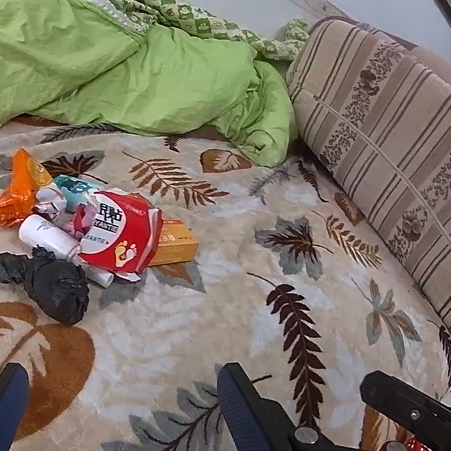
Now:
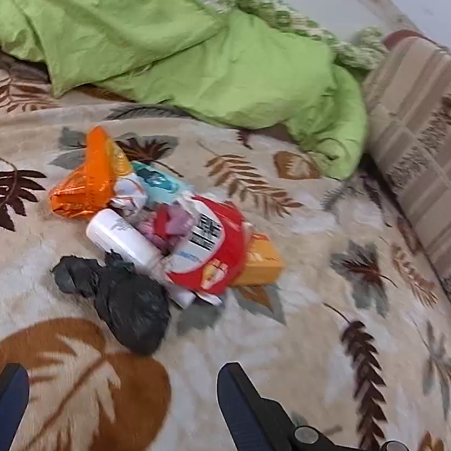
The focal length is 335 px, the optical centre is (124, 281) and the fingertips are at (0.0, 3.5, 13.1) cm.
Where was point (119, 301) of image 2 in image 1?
[41, 280]
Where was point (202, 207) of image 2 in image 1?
[104, 199]
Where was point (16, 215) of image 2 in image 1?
out of view
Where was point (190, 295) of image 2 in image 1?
[109, 275]
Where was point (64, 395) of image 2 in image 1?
[3, 358]
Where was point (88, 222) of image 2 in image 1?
[19, 227]
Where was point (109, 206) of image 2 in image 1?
[35, 211]
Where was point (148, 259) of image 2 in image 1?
[68, 249]
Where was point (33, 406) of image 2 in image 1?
out of view
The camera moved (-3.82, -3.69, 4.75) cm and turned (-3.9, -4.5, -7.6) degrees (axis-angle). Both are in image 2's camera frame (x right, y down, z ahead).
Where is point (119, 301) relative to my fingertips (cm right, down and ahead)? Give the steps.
Match in image 1: (41, 280)
Lens distortion: small
Corrected for the turn = (41, 280) rotated by (3.9, 4.5, 7.6) degrees = (70, 248)
Parallax in y = 248 - 301 = -53 px
Pixels from centre = 248 - 281 = -33 px
Depth = (focal length · move down - pixels from centre · move ahead) / parallax = (335 · (-3.69) - (-33) · 4.75) / (-53) = (-1236.15 - (-156.75)) / (-53) = -1079.4 / (-53) = 20.4 cm
Right of the camera = (x - centre x) · depth / focal length = (119 - 124) · 20.4 / 335 = -0.3 cm
Down from the camera = (y - centre y) · depth / focal length = (301 - 281) · 20.4 / 335 = 1.2 cm
From the fingertips = (right, down, depth) - fingertips = (-0.3, 1.2, 20.4) - (0.0, 3.5, 13.1) = (-0.3, -2.3, 7.3) cm
Between the fingers? no
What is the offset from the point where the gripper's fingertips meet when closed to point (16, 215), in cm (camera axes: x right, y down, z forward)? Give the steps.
Match in image 1: out of view, so can't triangulate
Depth by eye ≈ 26.7 cm
Right of the camera ≈ -9.0 cm
Down from the camera ≈ -5.5 cm
From the fingertips = (right, down, depth) - fingertips = (-9.0, -5.5, 26.7) - (0.0, 3.5, 13.1) = (-9.0, -9.0, 13.6) cm
Between the fingers? no
